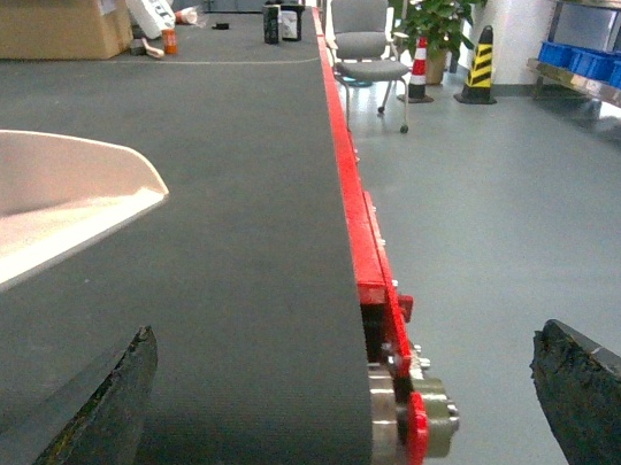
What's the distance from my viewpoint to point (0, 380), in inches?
about 14.3 inches

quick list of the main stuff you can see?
A dark conveyor belt with a red side frame, a cardboard box, a curved pale object, some small bottles or cans, a grey chair, a traffic cone, a striped post, a potted plant and blue bins on a rack.

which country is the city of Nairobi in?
Kenya

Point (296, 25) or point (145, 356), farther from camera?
point (296, 25)

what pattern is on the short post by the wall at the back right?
It has slanted black and yellow stripes.

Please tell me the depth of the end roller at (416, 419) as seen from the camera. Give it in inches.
about 13.1 inches

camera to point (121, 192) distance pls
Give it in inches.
about 11.5 inches

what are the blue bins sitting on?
They're on a metal rack at the right, near the back wall.

